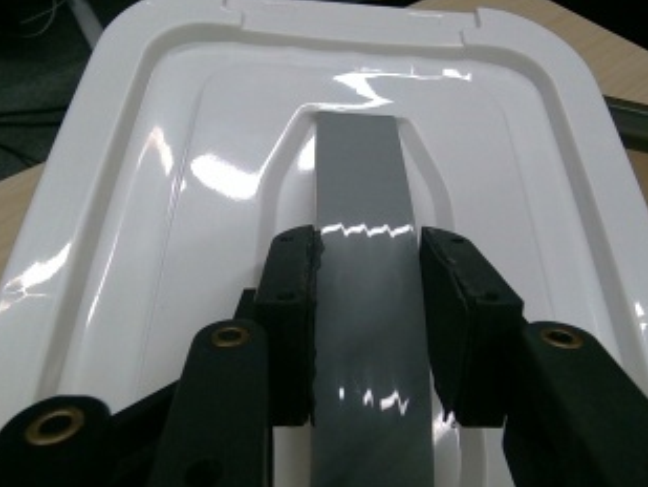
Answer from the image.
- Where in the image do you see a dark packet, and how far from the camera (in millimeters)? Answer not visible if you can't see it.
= not visible
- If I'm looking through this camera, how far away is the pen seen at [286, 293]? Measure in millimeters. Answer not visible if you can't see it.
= not visible
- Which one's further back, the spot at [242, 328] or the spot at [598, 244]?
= spot at [598, 244]
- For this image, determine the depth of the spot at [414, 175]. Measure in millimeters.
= 133
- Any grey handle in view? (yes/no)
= yes
